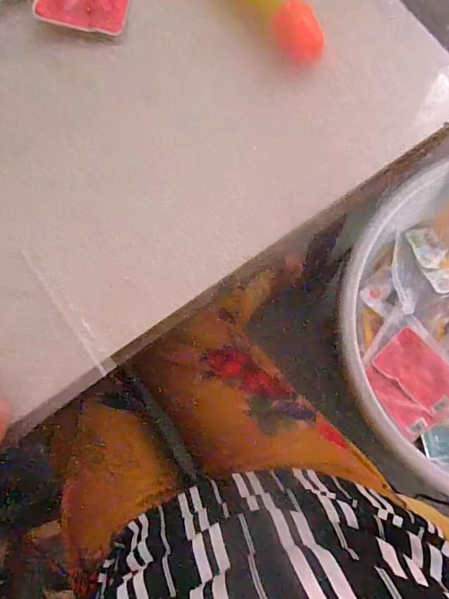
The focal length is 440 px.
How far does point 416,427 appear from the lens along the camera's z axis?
2.264ft

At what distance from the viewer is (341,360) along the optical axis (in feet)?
2.02

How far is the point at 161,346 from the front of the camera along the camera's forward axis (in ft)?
1.38

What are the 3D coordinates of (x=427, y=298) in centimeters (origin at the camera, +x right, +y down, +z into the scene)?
(31.0, 0.9, 69.9)

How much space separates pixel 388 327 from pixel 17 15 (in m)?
0.60

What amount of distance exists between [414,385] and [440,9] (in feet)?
2.38

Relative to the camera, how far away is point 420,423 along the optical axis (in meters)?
0.69

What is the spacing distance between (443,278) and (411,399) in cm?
19.4

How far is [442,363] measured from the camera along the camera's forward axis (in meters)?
0.69

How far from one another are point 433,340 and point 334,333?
0.632 feet

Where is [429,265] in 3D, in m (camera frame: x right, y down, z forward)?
(0.319, -0.041, 0.718)

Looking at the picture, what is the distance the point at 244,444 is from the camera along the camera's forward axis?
40.1 cm

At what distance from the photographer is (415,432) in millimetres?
688

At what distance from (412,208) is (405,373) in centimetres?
25.3

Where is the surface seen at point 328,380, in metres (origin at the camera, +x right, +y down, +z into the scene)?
(0.146, 0.122, 0.619)

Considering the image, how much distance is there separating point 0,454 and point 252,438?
8.46 inches

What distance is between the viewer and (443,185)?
0.69 metres

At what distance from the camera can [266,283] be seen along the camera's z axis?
0.61 meters
